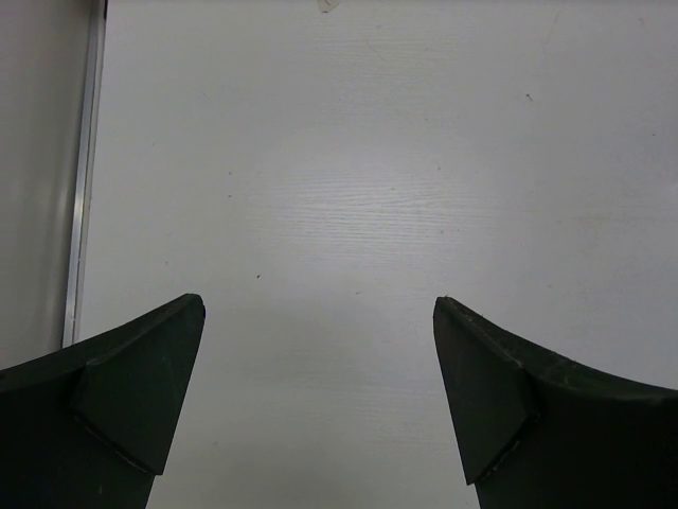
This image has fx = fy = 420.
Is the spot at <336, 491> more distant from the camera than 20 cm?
Yes
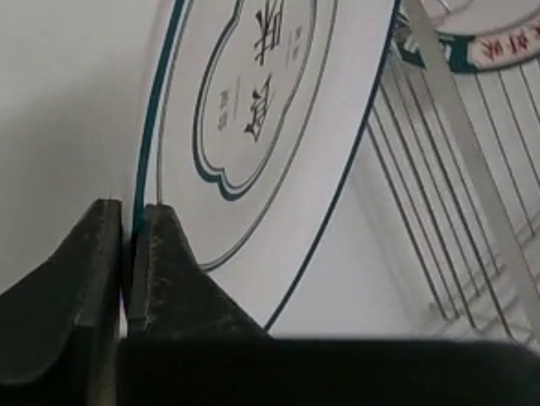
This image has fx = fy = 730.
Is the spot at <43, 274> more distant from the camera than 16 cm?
No
